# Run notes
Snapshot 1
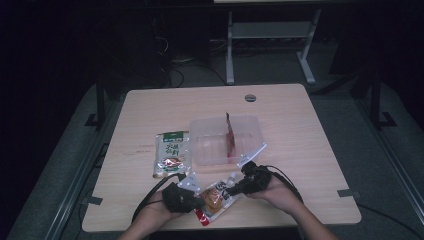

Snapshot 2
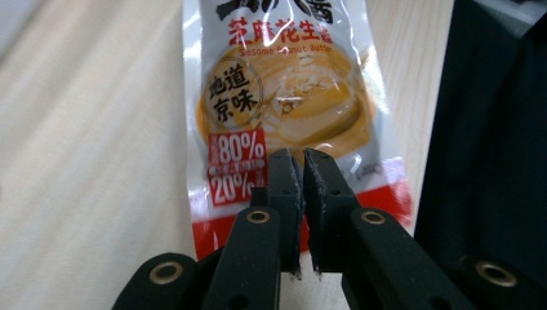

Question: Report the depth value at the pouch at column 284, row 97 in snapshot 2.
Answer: 10.3 centimetres

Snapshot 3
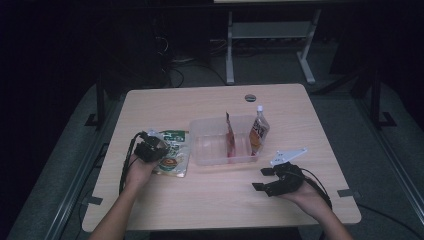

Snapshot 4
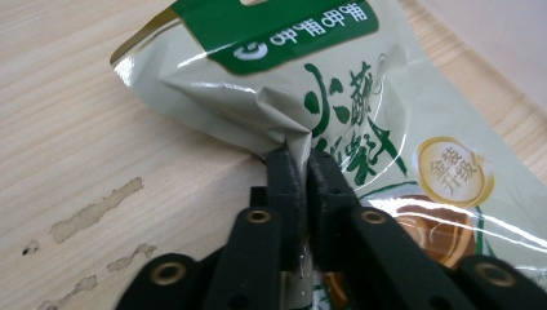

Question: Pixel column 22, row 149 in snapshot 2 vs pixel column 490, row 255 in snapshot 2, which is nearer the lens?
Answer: pixel column 22, row 149 in snapshot 2

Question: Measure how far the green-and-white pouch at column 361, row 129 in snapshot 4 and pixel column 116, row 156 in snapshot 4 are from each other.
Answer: 10.1 centimetres

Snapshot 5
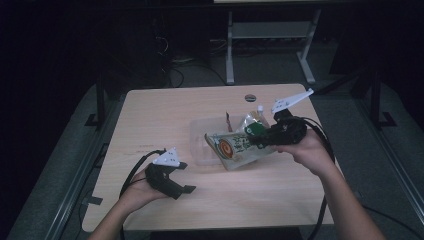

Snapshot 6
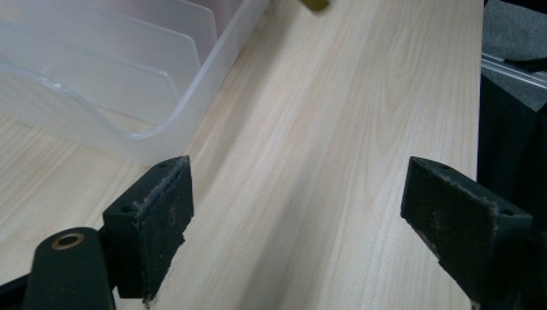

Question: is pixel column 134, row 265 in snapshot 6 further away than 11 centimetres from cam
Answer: nope

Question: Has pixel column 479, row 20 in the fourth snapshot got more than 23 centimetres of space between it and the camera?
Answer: nope

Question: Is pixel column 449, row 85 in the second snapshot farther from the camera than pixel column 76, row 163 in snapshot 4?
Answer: yep

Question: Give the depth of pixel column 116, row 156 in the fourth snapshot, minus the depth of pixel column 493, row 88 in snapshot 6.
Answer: -20.8 centimetres

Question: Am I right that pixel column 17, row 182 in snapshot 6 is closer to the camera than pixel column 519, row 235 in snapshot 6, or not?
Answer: nope

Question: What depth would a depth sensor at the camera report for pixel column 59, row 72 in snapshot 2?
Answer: 12.6 centimetres

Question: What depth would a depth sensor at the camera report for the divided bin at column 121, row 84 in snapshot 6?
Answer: 16.4 centimetres

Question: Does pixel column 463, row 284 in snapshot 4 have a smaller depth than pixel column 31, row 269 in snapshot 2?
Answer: yep

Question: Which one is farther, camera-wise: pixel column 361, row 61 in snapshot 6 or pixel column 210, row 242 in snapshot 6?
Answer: pixel column 361, row 61 in snapshot 6

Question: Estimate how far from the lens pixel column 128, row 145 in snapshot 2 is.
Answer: 12.0 centimetres

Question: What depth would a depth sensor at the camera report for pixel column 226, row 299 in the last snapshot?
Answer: 15.1 centimetres

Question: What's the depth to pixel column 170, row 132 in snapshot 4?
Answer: 12.1 centimetres

